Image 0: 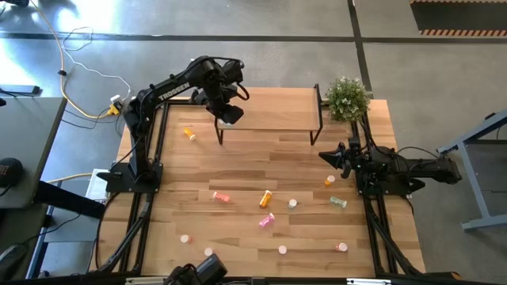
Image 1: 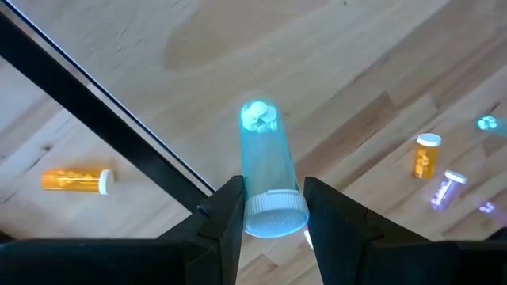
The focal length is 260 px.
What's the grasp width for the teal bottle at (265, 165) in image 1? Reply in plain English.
About 0.9 inches.
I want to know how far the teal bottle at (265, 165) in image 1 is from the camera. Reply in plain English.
Roughly 4.1 inches from the viewpoint.
